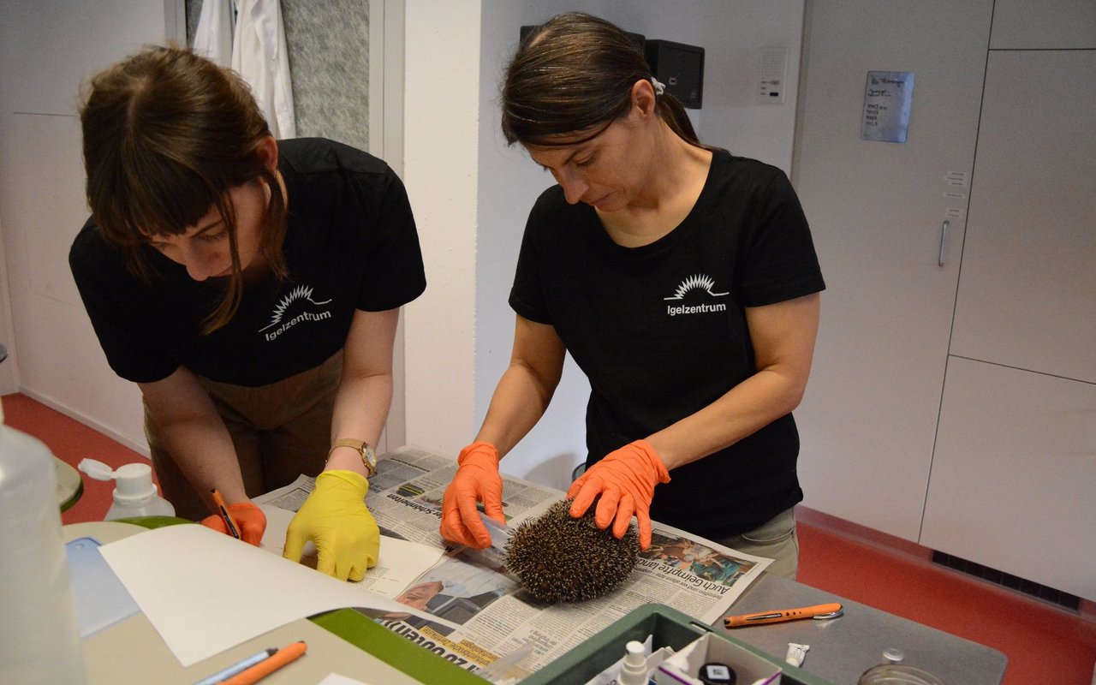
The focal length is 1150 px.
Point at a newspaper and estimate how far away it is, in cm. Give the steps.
Position in the image: (497, 595)
Opposite edges: (255, 499), (724, 609)
Size in the image = sqrt((724 - 255)^2 + (609 - 499)^2) = 482 px
Real size ≈ 62.5 cm
Depth = focal length * real size / size in the image = 1150 * 62.5 / 482 = 149.1 cm
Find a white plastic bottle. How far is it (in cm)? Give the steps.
Position in the image: (129, 490)
Opposite edges: (82, 459), (173, 515)
Size in the image = sqrt((173 - 82)^2 + (515 - 459)^2) = 107 px
Real size ≈ 13.4 cm
Depth = focal length * real size / size in the image = 1150 * 13.4 / 107 = 144.0 cm
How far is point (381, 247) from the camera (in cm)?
185.4
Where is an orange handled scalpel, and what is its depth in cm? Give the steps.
Position in the image: (783, 615)
Opposite edges: (723, 622), (840, 609)
Size in the image = sqrt((840 - 723)^2 + (622 - 609)^2) = 118 px
Real size ≈ 14.3 cm
Depth = focal length * real size / size in the image = 1150 * 14.3 / 118 = 139.4 cm
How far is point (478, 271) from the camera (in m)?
2.675
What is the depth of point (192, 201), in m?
1.401
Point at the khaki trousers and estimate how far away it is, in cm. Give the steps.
Position in the image: (261, 434)
Opposite edges: (160, 486), (337, 388)
Size in the image = sqrt((337 - 160)^2 + (486 - 388)^2) = 202 px
Real size ≈ 36.3 cm
Depth = focal length * real size / size in the image = 1150 * 36.3 / 202 = 206.7 cm
